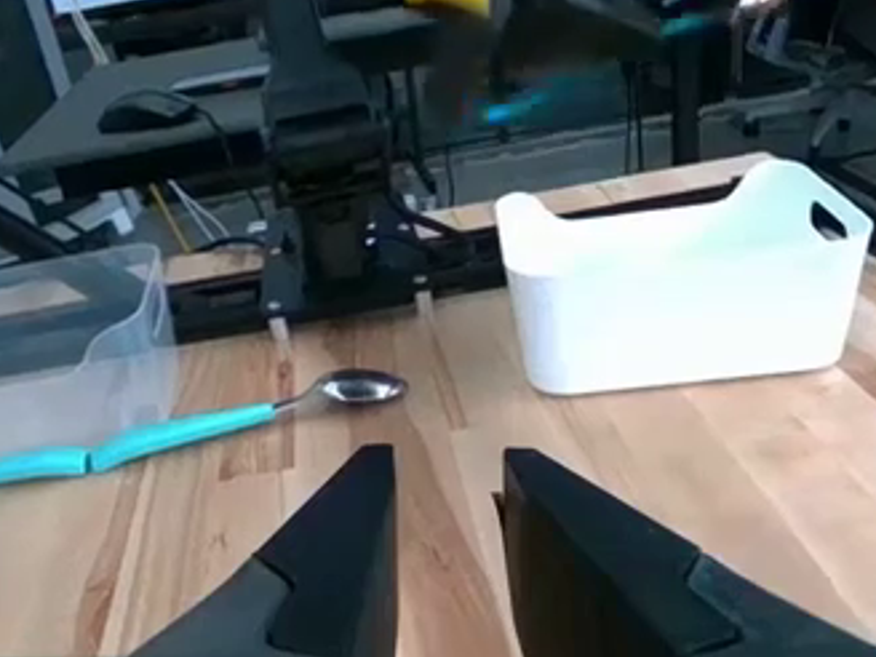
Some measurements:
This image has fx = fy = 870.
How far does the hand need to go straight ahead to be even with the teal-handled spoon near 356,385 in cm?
~39.3 cm

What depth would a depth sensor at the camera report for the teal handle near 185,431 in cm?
~51.2 cm

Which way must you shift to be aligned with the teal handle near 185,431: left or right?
Left

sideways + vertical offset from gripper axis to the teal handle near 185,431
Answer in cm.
Left 12.5 cm, down 18.2 cm

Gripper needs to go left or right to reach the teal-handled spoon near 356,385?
Left

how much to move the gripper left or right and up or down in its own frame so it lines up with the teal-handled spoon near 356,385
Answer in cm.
Left 2.4 cm, down 16.7 cm

